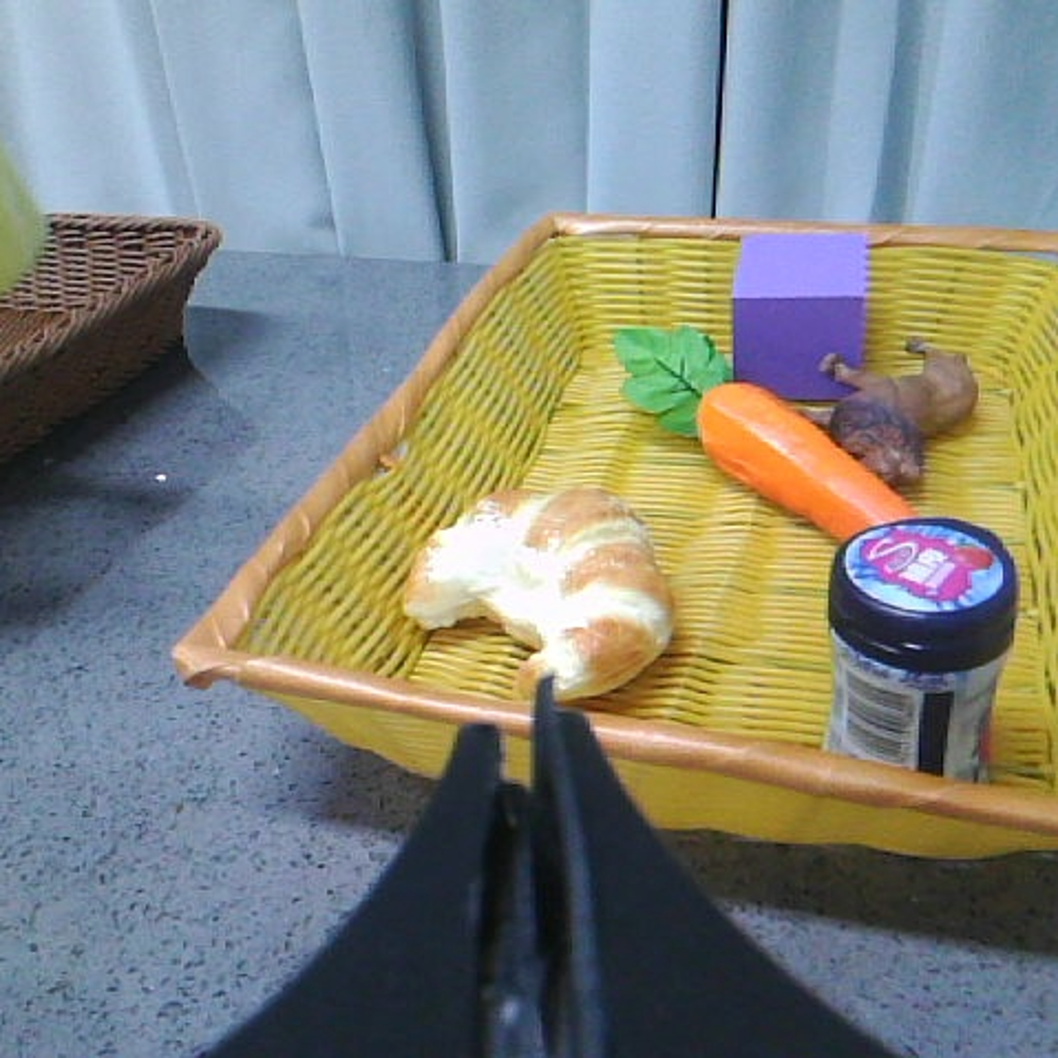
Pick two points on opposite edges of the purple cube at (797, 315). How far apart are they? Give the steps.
Real size ≈ 5.8 cm
Edges: (734, 315), (864, 315)
Apparent size = 864 - 734 = 130 px
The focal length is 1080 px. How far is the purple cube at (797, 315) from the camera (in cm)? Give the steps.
Distance = focal length · real size / apparent size = 1080 · 5.8 / 130 = 48.2 cm
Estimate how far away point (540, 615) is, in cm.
36.8
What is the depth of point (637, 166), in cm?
72.6
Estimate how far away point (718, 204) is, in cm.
72.7
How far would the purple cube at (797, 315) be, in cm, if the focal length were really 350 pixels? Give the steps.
Distance = focal length · real size / apparent size = 350 · 5.8 / 130 = 15.6 cm
